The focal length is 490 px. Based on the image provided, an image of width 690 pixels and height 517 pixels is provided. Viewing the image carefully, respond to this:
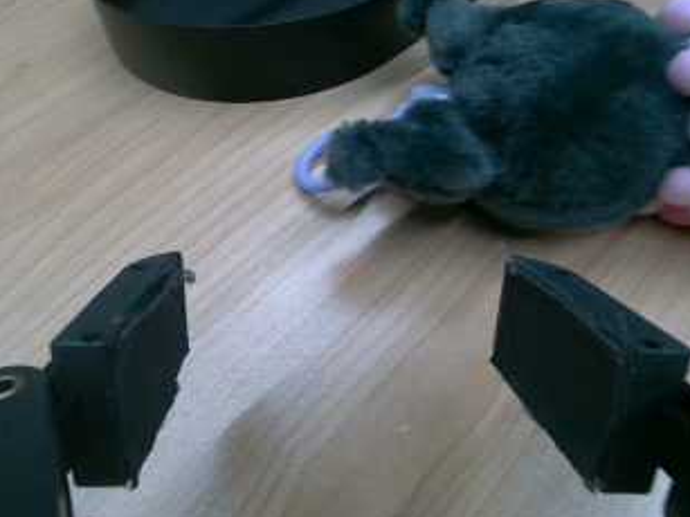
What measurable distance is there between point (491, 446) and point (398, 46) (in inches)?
6.11

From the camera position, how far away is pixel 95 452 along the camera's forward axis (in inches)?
2.66

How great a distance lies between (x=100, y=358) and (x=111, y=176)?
123 millimetres

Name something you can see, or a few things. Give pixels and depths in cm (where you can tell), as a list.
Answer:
- plush (538, 124): 12.2 cm
- lilac ring (320, 167)

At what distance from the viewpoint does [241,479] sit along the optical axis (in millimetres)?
112

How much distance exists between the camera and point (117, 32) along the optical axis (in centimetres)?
18.5

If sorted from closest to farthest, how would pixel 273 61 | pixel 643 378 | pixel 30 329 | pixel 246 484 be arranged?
pixel 643 378 → pixel 246 484 → pixel 30 329 → pixel 273 61

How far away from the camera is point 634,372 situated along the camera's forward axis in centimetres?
6.9

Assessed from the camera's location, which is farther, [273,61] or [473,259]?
[273,61]

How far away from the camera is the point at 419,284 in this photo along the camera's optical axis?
0.143 metres

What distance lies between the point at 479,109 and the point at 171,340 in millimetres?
95

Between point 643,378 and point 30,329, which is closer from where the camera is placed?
point 643,378

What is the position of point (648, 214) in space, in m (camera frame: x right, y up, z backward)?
(0.091, 0.013, -0.156)

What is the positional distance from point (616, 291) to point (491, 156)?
0.053 metres

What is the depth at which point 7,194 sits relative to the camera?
0.533ft

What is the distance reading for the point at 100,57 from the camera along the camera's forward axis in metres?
0.209

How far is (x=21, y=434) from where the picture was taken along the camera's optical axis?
5.3cm

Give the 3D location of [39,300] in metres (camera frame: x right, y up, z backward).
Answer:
(-0.093, -0.013, -0.138)
